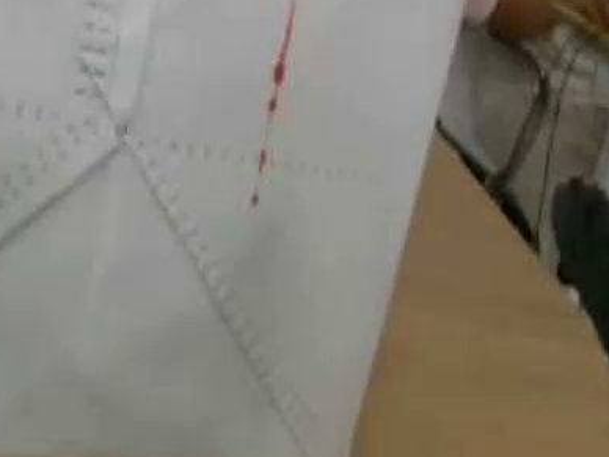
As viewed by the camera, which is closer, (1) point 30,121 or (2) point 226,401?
(1) point 30,121

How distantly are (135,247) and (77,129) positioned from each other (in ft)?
0.104

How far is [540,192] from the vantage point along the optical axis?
70.76 inches

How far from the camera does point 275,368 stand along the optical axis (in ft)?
0.826

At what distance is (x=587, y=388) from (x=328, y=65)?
9.69 inches

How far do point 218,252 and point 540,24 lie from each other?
1683 mm

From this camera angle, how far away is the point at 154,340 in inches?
9.17

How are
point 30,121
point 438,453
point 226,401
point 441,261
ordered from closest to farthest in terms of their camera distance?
point 30,121, point 226,401, point 438,453, point 441,261

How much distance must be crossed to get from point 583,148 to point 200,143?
1.653 meters

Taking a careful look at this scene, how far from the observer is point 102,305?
22.4cm

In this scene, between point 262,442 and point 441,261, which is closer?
point 262,442

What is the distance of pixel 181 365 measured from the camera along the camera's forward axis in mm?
238

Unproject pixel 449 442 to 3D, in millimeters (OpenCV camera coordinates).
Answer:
(60, 68, 340)

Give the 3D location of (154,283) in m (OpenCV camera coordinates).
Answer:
(-0.045, 0.012, 0.227)

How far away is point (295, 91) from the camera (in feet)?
0.735

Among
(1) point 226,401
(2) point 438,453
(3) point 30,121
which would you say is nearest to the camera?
(3) point 30,121

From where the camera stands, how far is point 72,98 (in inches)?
8.06

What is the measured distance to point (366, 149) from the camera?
0.242 meters

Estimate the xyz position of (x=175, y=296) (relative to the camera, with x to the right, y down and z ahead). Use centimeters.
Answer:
(-4.0, 1.5, 23.0)

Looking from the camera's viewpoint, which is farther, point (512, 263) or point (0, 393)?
point (512, 263)

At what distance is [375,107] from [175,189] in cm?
6.4

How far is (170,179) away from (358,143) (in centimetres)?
5.9

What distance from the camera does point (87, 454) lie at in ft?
0.781
